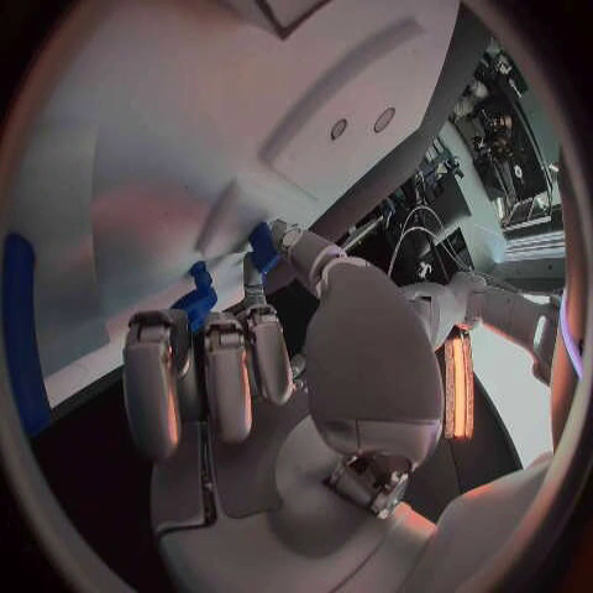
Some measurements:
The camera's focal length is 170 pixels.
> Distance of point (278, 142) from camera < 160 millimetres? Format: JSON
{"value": true}
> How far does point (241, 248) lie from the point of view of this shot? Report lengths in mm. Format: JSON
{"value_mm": 141}
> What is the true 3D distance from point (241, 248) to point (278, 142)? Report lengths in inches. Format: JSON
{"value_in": 3.3}
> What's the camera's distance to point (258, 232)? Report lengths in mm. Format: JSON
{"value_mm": 124}
